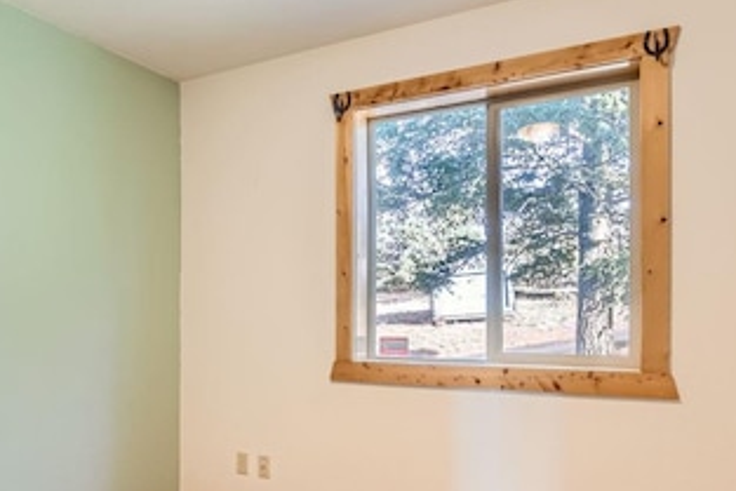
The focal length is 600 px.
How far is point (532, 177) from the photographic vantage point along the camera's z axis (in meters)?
2.74

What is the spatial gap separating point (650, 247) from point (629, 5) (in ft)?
3.03

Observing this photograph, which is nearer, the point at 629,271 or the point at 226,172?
the point at 629,271

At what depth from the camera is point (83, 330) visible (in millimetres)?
2665

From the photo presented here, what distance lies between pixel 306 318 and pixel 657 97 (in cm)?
170

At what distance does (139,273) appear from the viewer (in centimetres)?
302

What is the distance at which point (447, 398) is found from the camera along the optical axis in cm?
265

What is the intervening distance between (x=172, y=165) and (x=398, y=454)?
1973 millimetres

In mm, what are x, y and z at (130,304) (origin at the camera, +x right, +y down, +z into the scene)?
(-1237, 309, 2944)

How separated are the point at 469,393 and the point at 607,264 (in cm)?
76

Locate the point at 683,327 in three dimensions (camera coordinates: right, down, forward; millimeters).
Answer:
(1118, 322, 2360)

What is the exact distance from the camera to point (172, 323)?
3.23 metres

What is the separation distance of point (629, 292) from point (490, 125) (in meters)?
0.91

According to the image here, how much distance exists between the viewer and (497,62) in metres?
2.75

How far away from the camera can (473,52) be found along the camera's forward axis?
2804mm

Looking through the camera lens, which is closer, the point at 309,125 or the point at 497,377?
the point at 497,377

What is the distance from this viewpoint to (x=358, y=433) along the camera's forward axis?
280 centimetres

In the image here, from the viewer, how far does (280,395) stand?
9.81ft

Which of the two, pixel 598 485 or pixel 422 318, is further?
pixel 422 318

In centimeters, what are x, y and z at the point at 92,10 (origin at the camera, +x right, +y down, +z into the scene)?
(-120, -100, 259)

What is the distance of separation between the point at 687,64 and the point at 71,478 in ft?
9.94
